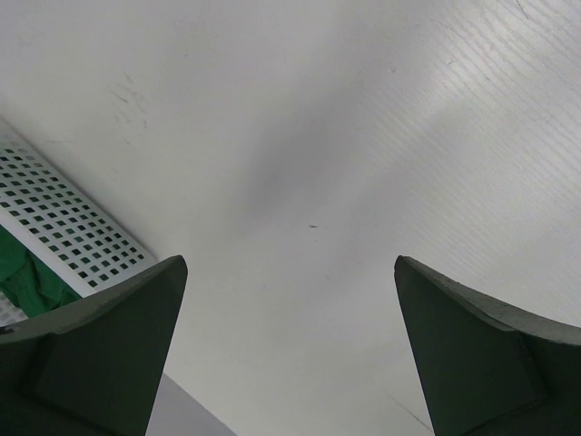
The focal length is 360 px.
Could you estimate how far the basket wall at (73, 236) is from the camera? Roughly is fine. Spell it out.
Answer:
thirty-one centimetres
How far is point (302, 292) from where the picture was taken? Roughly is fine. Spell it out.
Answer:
thirty-three centimetres
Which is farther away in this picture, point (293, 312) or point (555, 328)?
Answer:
point (293, 312)
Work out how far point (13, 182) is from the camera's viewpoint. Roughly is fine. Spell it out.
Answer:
thirty centimetres
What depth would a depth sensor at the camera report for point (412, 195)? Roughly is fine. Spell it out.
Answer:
twenty-seven centimetres
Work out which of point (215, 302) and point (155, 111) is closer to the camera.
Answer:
point (155, 111)
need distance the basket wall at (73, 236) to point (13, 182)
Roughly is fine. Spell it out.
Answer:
seven centimetres
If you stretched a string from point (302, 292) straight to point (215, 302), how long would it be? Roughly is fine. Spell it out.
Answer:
ten centimetres
